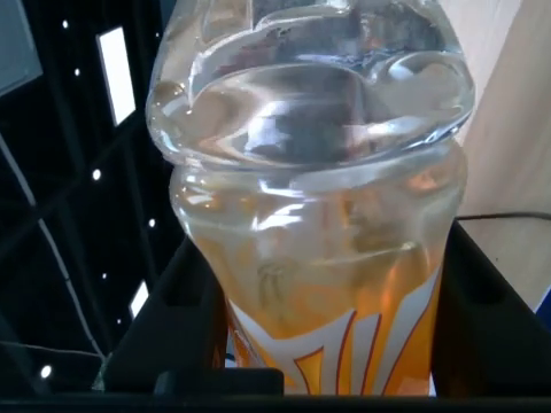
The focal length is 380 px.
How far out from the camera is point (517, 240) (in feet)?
1.129

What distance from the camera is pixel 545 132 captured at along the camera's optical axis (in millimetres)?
314

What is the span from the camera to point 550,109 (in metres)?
0.310

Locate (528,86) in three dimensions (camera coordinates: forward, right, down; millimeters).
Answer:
(346, 243, -115)

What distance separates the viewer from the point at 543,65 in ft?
1.063

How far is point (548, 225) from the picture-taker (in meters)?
0.301

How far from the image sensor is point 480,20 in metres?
0.386

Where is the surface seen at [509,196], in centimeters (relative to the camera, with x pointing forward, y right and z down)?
(36.2, 23.4, -1.0)

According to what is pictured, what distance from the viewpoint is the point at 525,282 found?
1.085 ft

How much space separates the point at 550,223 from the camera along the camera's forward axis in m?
0.298

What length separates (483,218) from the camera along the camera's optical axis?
1.348 feet
